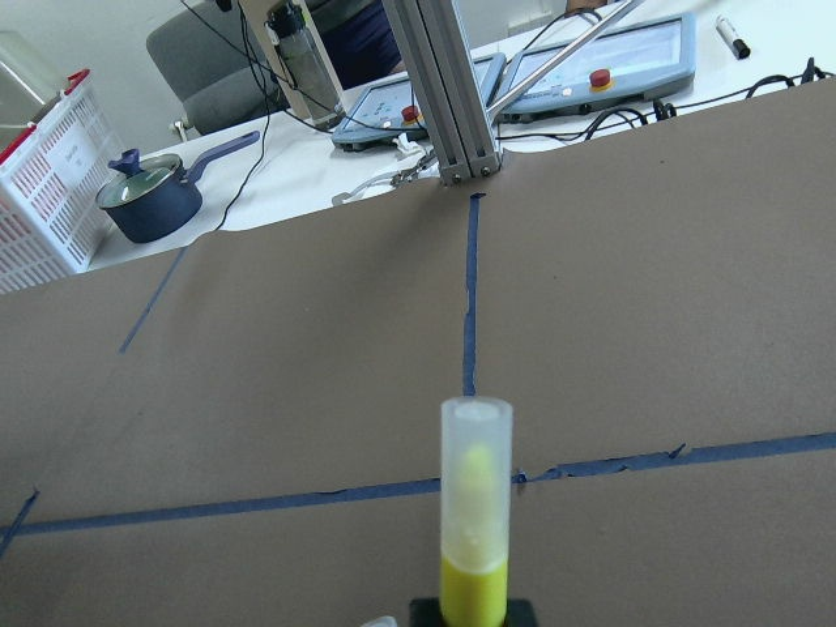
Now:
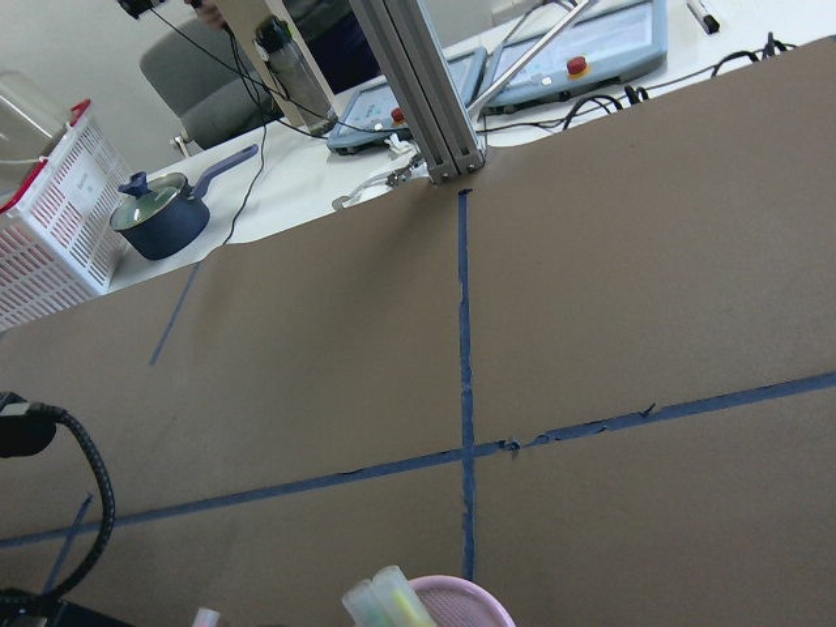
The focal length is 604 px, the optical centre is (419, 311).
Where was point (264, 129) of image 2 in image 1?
[268, 119]
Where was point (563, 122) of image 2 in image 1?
[583, 134]
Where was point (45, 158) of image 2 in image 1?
[33, 124]
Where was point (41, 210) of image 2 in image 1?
[23, 179]
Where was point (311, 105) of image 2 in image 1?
[319, 96]
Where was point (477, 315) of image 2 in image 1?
[484, 328]
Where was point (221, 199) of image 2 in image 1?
[216, 186]
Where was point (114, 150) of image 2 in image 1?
[109, 126]
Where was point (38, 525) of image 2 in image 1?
out of view
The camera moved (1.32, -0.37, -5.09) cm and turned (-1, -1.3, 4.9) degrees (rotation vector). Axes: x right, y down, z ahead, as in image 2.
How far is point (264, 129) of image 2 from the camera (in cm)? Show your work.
Same point in image 1: (268, 119)
Lens distortion: small
Corrected for the turn = (268, 119) rotated by (1, 1.3, -4.9) degrees = (265, 122)
Parallax in y = 122 - 129 = -7 px, too small to triangulate
Depth ≈ 142.7 cm
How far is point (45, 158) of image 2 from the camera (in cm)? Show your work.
Same point in image 1: (33, 124)
Lens distortion: small
Corrected for the turn = (33, 124) rotated by (1, 1.3, -4.9) degrees = (35, 148)
Parallax in x = 35 - 45 = -10 px
Pixels from centre = 35 - 419 = -384 px
Depth = (focal length * move right - pixels from centre * move ahead) / parallax = (604 * 1.32 - (-384) * (-5.09)) / (-10) = (797.28 - 1954.56) / (-10) = -1157.28 / (-10) = 115.7 cm
